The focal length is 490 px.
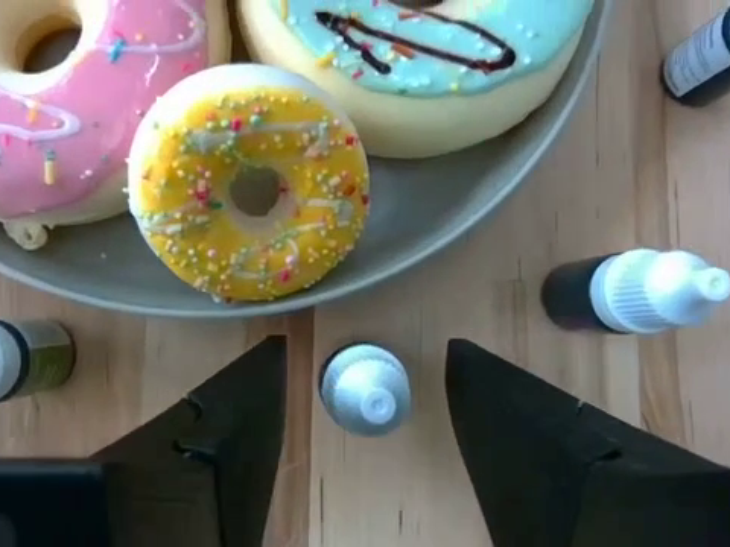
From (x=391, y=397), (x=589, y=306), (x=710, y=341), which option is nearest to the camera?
(x=391, y=397)

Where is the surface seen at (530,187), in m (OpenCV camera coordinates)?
(0.045, -0.023, 0.138)

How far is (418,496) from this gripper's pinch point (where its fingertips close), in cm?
4.2

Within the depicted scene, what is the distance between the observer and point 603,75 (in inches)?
5.64

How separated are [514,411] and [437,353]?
5.3 cm

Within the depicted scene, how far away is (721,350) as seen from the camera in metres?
0.138

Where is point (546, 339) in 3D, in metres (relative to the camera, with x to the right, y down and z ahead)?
(0.048, 0.018, 0.134)

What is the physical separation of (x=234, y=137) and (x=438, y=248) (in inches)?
1.89

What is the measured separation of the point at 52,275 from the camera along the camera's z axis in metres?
0.102

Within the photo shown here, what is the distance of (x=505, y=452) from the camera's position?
82mm

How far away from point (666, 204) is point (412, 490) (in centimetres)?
10.4

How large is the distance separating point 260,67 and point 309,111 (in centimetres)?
1.2

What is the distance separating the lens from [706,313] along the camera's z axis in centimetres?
9.2

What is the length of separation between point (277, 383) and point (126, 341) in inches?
2.29

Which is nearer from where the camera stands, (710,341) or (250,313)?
(250,313)

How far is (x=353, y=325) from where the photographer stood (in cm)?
13.0

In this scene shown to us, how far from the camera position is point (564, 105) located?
11.4 centimetres

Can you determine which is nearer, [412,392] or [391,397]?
[391,397]

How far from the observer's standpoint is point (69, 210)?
0.325 feet

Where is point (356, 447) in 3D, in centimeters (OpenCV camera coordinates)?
(-0.2, 4.5, 12.6)

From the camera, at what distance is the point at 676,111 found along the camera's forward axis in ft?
0.474

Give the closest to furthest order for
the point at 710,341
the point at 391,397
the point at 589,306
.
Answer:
the point at 391,397, the point at 589,306, the point at 710,341

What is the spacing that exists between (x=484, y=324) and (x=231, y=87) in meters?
0.086

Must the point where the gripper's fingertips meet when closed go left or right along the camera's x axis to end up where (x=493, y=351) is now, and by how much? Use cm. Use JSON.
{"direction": "right", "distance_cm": 3.1}

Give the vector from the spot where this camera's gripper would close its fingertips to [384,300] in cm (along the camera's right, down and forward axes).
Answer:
(0.2, -1.3, 2.1)

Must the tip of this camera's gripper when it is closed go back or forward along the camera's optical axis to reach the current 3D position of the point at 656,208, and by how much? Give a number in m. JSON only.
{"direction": "forward", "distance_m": 0.031}

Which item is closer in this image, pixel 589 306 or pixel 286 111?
pixel 286 111
